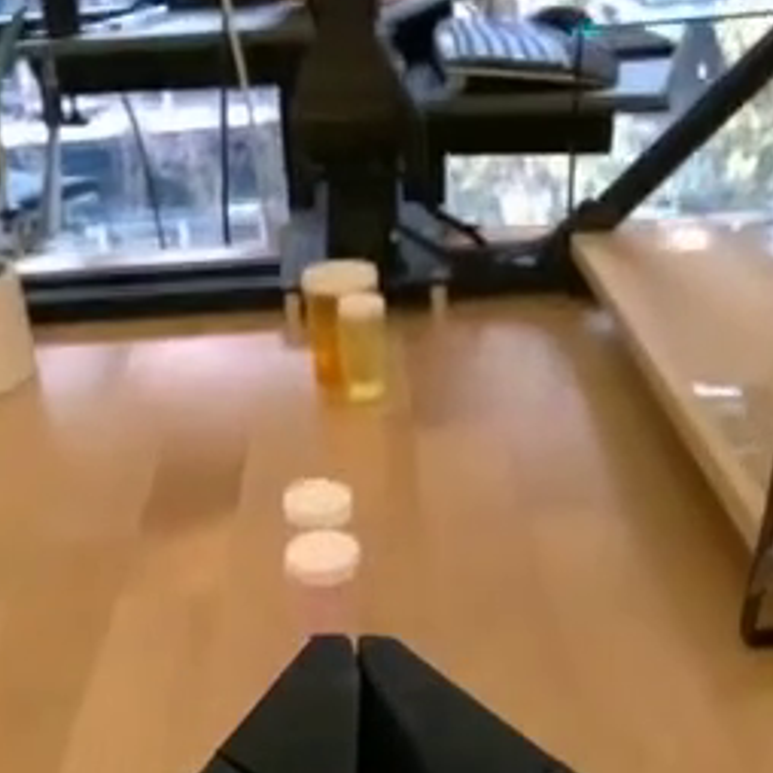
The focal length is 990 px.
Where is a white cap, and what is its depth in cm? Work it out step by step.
Position in the image: (321, 555)
Edge pixels: (284, 558), (360, 558)
Size in the image = 360 − 284 = 76 px
Actual size ≈ 2.7 cm
Distance = focal length × actual size ÷ size in the image = 990 × 2.7 ÷ 76 = 35.2 cm
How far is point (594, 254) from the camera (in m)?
0.654
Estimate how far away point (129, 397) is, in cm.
63.2
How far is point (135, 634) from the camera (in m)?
0.420
